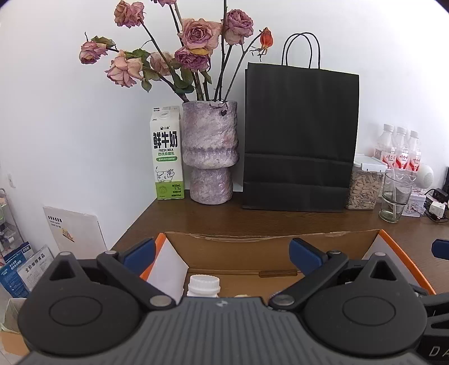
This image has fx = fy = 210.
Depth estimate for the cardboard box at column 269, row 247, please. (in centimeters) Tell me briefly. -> I'd estimate 26.9cm.
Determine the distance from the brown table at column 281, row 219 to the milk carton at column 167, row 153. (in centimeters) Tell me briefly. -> They're about 30.4cm apart.
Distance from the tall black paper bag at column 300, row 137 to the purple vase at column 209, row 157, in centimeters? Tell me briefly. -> The distance is about 20.1cm.
